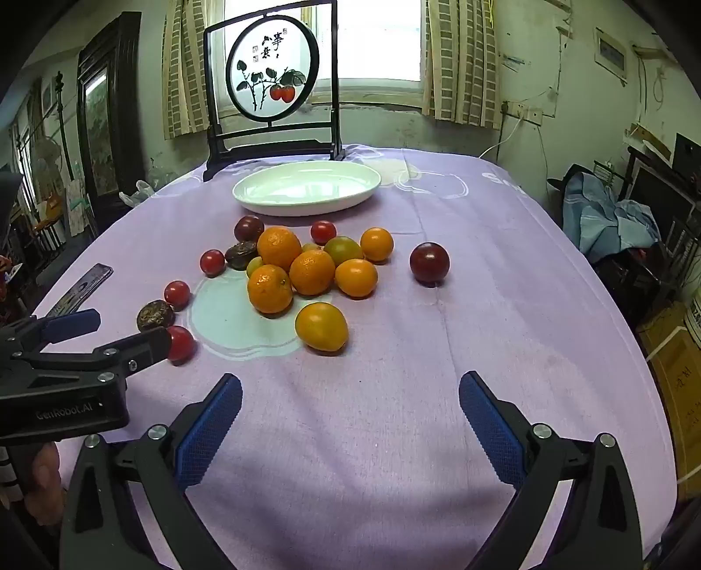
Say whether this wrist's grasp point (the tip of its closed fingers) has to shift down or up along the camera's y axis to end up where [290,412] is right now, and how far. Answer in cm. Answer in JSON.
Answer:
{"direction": "down", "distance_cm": 4.2}

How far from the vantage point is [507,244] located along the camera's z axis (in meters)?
0.327

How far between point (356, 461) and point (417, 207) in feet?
1.228

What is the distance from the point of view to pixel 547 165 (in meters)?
0.971

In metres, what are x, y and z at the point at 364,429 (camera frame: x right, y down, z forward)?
(0.008, 0.086, 0.164)

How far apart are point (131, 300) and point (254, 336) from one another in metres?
0.200

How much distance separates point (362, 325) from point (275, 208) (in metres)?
0.219

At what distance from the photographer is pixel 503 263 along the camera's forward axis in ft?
0.968

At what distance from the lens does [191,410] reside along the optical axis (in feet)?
0.248

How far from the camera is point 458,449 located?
148 millimetres

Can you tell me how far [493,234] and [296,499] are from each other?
0.389 meters

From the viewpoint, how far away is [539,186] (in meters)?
1.053

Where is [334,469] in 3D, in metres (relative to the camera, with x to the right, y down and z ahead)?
(-0.011, 0.105, 0.143)

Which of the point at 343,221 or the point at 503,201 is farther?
the point at 503,201

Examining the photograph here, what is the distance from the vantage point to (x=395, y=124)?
1.036 metres

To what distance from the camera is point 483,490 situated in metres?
0.124

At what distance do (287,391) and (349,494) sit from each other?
8.6 centimetres

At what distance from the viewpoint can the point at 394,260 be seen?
0.305m

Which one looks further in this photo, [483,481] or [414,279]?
[414,279]

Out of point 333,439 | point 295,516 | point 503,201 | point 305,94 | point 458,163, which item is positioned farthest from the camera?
point 458,163

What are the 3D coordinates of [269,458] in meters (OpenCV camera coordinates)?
(-0.053, 0.102, 0.146)

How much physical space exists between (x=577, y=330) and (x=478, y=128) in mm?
1153

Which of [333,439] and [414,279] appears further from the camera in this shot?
[414,279]

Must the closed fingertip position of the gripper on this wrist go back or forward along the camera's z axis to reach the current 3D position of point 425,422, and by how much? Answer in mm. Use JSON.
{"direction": "forward", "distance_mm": 36}

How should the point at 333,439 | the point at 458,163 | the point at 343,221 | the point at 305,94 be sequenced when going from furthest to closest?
the point at 458,163 → the point at 305,94 → the point at 343,221 → the point at 333,439

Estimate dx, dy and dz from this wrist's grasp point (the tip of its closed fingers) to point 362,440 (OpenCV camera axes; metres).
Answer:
(0.006, 0.055, 0.028)

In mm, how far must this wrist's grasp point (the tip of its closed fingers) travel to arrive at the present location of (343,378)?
69
